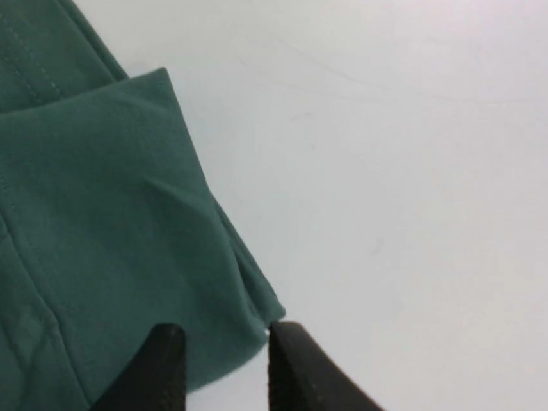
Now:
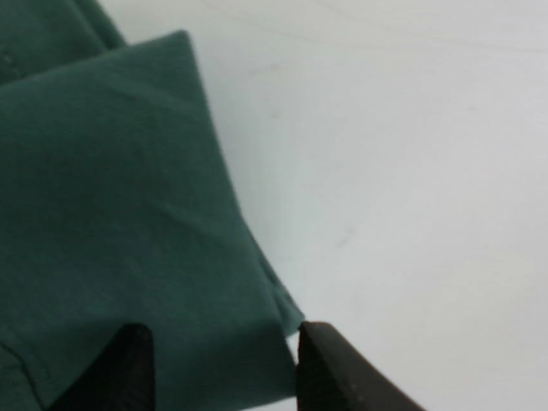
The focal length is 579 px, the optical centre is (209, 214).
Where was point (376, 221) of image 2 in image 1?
[395, 232]
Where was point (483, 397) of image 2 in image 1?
[511, 405]
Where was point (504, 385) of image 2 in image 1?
[529, 395]
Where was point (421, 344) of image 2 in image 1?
[446, 346]
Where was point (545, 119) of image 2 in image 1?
[517, 155]
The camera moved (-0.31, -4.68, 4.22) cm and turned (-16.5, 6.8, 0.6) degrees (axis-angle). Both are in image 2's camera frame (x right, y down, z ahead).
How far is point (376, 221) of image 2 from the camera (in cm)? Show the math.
Match in image 1: (395, 232)
Lens distortion: small
Without the rotation = (395, 232) rotated by (16.5, -6.8, -0.6) degrees = (325, 62)
Parallax in y = 62 - 221 = -159 px
Pixels from centre = 62 - 214 = -152 px
Depth = (focal length * move down - pixels from centre * move ahead) / parallax = (579 * (-4.68) - (-152) * 4.22) / (-159) = (-2709.72 - (-641.44)) / (-159) = -2068.28 / (-159) = 13.0 cm
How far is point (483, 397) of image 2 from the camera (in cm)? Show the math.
Match in image 1: (511, 405)
Lens distortion: small
Without the rotation = (511, 405) rotated by (16.5, -6.8, -0.6) degrees = (417, 224)
Parallax in y = 224 - 397 = -173 px
Pixels from centre = 224 - 214 = 10 px
Depth = (focal length * move down - pixels from centre * move ahead) / parallax = (579 * (-4.68) - 10 * 4.22) / (-173) = (-2709.72 - 42.2) / (-173) = -2751.92 / (-173) = 15.9 cm
